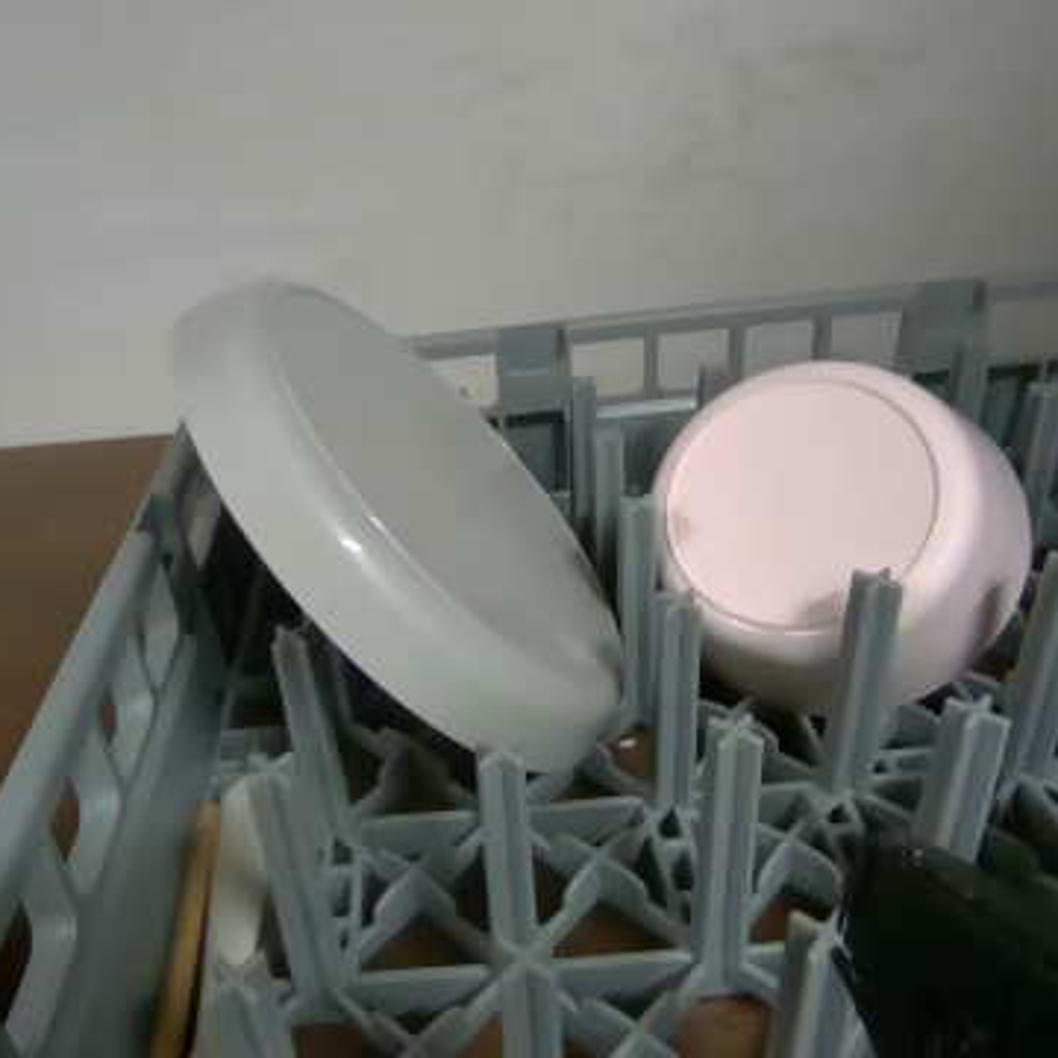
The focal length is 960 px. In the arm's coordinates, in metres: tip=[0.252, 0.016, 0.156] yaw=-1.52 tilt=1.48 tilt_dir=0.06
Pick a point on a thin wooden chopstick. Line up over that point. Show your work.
Thin wooden chopstick: pixel (195, 906)
Spot straight below the gripper: below the picture
Error right in the picture ≈ -0.077 m
Error up in the picture ≈ 0.120 m
Picture right, in the arm's axes = (cos(yaw), sin(yaw)) = (cos(-1.52), sin(-1.52)) = (0.051, -0.999)
Picture up, in the arm's axes = (-sin(yaw), cos(yaw)) = (0.999, 0.051)
Move = error right · picture right + error up · picture up = -0.077 · (0.051, -0.999) + 0.120 · (0.999, 0.051) = (0.116, 0.083) m
New position = tip + move = (0.252, 0.016) + (0.116, 0.083) = (0.368, 0.099) m
Distance to move = √(0.116² + 0.083²) = 0.143 m
Lined up before the move (within 0.02 m)? 0.143 ≥ 0.02, so no
